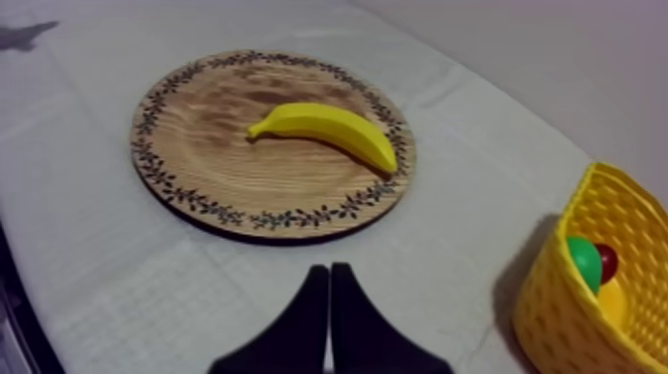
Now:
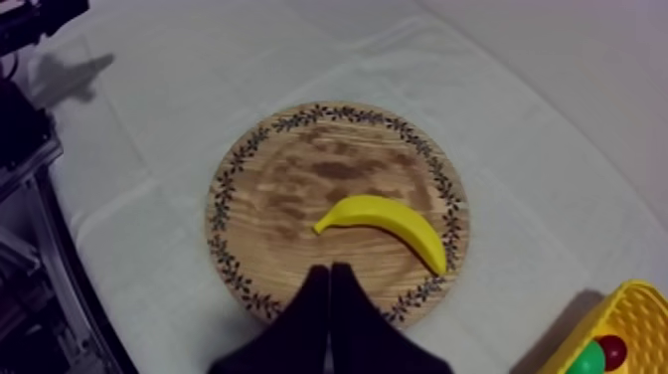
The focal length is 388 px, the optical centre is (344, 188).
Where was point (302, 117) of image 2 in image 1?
[237, 59]
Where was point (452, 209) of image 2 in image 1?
[394, 129]
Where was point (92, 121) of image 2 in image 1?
[29, 63]
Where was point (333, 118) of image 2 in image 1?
[268, 61]
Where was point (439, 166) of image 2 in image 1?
[376, 98]
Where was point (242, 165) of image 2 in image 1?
[175, 88]
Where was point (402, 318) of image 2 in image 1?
[354, 215]
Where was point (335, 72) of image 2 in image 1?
[270, 36]
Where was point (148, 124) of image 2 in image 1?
[85, 63]
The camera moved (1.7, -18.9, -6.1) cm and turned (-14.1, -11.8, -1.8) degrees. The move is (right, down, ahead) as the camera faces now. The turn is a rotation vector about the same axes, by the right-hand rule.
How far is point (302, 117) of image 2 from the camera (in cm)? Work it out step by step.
Match in image 1: (237, 59)
Lens distortion: too large to triangulate
Estimated depth ≈ 49.1 cm
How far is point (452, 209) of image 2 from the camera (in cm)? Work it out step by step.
Match in image 1: (394, 129)
Lens distortion: small
Without the rotation = (394, 129) rotated by (14.1, 11.8, 1.8) degrees = (490, 22)
Parallax in y = 22 − 209 = -187 px
Pixels from centre = 22 − 188 = -166 px
Depth = (focal length × move down − pixels from centre × move ahead) ÷ parallax = (388 × (-18.9) − (-166) × (-6.1)) ÷ (-187) = (-7333.2 − 1012.6) ÷ (-187) = -8345.8 ÷ (-187) = 44.6 cm
